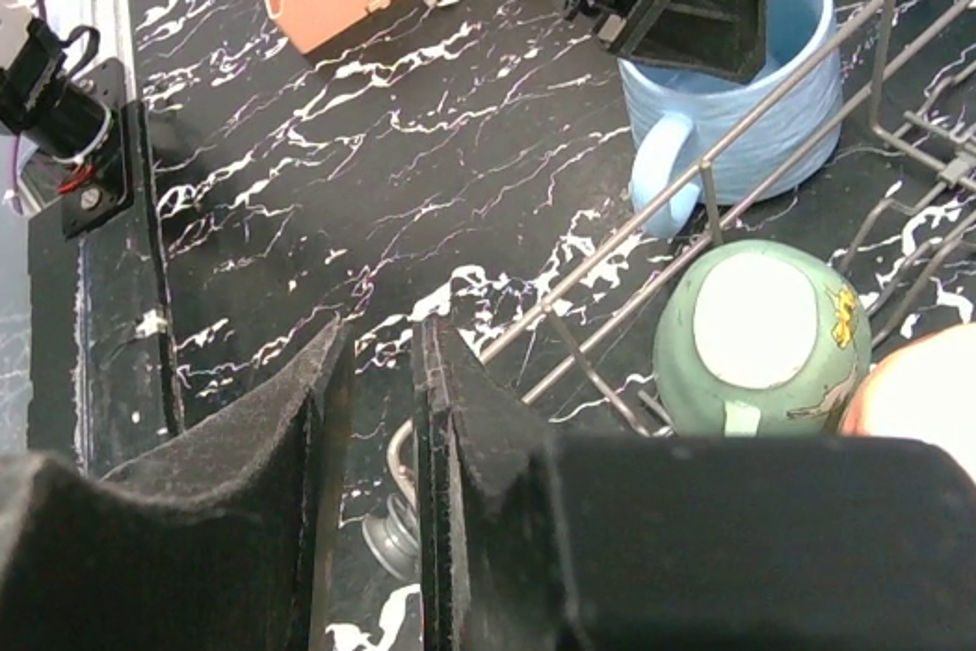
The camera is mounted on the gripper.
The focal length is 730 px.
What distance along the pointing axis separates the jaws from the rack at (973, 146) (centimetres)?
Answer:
About 15.7 cm.
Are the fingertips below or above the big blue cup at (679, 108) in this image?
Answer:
Below.
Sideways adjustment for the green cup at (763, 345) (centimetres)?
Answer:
13.2 cm to the right.
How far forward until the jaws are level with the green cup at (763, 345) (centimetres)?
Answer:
About 5.6 cm.
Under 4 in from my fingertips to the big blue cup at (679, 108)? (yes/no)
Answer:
No.
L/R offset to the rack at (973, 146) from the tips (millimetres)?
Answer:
259 mm to the right.
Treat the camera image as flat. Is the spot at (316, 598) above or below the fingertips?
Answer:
Below.
